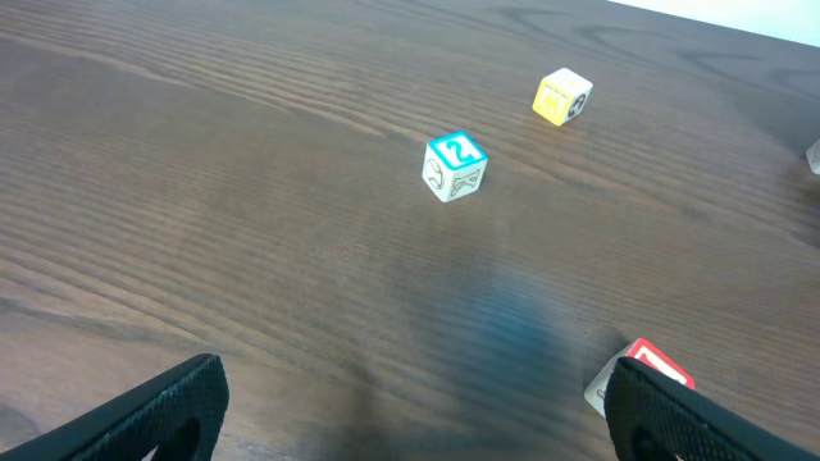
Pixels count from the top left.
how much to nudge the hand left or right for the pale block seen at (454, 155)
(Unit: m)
Right 0.026 m.
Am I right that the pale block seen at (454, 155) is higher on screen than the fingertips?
Yes.
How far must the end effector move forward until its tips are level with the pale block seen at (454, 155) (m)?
0.183 m.
